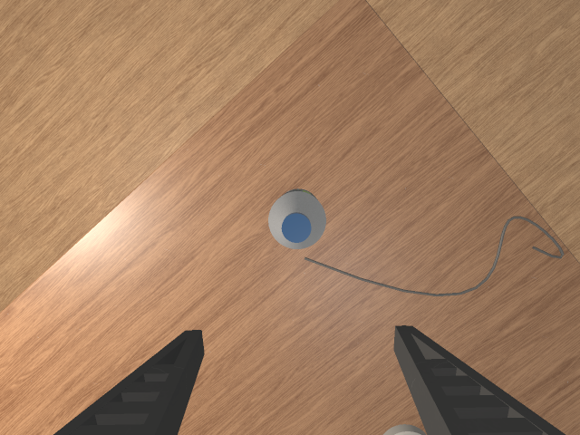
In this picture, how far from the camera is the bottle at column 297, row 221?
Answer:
0.350 meters
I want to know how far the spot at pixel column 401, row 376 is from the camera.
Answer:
0.587 meters
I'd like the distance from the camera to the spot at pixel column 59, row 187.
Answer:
1.276 meters
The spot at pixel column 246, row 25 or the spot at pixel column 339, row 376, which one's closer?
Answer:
The spot at pixel column 339, row 376
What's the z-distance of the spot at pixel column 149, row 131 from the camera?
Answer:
1.244 meters
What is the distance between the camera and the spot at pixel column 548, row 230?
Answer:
0.553 meters
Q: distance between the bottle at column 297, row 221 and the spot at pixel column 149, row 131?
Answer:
1.073 meters
